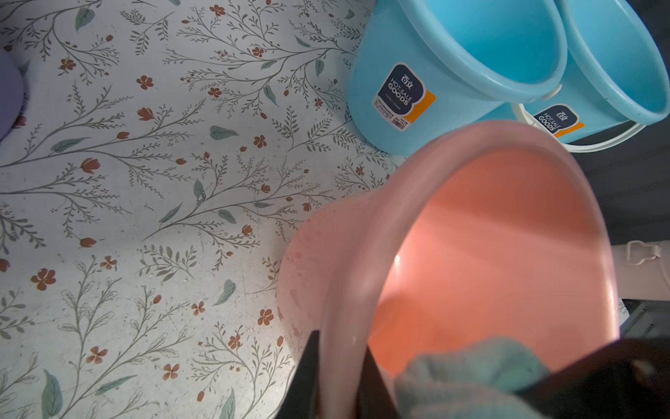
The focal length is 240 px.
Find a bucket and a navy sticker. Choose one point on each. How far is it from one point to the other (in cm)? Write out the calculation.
Bucket: at (447, 58), depth ≈ 19.4 cm
Navy sticker: at (401, 92), depth ≈ 25.4 cm
Gap in the image plane ≈ 2.1 cm
Depth gap = 25.4 - 19.4 = 6.0 cm
Total distance = √(gap in the image plane² + depth gap²) = √(2.1² + 6.0²) = 6.4 cm
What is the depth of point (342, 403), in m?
0.063
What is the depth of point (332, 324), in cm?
6.7
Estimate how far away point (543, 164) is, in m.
0.112
